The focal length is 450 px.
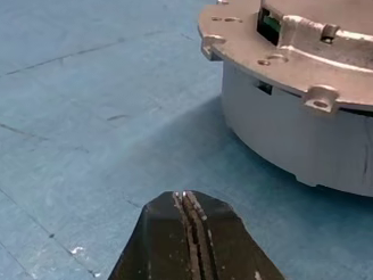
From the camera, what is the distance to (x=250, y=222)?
0.129 meters

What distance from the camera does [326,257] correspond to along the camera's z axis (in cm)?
12.0

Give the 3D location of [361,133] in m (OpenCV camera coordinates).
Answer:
(0.043, -0.001, 0.116)

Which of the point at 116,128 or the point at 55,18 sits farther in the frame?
the point at 55,18

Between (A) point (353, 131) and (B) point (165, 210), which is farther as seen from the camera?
(A) point (353, 131)

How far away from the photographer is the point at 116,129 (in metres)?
0.162

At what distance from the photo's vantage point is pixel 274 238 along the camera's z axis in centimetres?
12.5

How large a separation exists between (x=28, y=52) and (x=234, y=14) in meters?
0.108

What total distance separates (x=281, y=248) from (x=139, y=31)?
146mm

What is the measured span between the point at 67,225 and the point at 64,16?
0.155 metres

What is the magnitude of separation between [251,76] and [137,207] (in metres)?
0.050

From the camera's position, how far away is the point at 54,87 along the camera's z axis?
0.607 ft

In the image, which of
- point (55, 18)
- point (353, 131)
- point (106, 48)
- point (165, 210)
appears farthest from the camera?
point (55, 18)

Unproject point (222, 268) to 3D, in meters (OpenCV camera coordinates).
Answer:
(0.006, 0.020, 0.070)

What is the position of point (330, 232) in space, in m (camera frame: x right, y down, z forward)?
(0.040, 0.026, 0.127)

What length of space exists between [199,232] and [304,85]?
0.052 meters

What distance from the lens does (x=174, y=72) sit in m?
0.198

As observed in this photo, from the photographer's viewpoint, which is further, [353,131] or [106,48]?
[106,48]

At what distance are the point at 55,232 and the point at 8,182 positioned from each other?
0.028 metres

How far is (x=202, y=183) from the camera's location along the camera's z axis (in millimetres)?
141

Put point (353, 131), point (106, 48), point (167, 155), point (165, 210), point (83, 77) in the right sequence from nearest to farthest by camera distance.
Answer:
1. point (165, 210)
2. point (353, 131)
3. point (167, 155)
4. point (83, 77)
5. point (106, 48)

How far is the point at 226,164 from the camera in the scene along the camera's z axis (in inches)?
5.87

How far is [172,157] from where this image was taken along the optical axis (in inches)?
5.93
